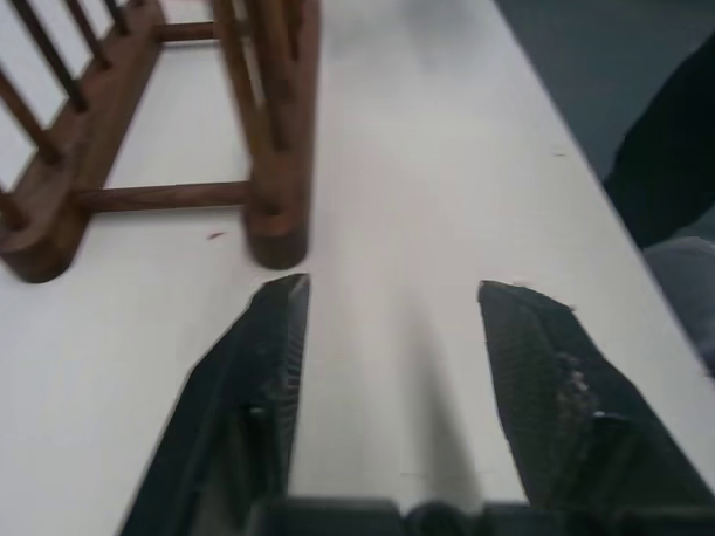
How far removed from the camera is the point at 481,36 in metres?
0.27

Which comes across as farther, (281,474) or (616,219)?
(616,219)

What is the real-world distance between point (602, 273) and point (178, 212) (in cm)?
16.9

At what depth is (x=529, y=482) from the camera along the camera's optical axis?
0.08 metres

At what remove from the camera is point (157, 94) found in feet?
0.83

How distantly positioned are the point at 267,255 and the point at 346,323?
38 millimetres

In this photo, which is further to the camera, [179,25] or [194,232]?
[179,25]

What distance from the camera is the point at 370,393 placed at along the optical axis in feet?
0.47

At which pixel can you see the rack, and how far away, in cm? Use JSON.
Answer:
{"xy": [269, 126], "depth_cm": 16.6}

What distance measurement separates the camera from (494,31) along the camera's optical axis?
0.902ft

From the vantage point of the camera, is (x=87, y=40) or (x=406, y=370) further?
(x=87, y=40)

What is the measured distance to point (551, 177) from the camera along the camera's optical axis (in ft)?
0.65

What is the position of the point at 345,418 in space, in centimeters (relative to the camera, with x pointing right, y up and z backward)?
(-0.3, -4.5, -13.9)

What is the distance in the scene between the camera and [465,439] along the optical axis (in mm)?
132

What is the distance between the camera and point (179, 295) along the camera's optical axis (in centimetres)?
16.9

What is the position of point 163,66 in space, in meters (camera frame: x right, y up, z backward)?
(-0.114, 0.119, -0.271)

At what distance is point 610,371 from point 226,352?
5.8cm

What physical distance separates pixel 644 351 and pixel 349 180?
0.13 m
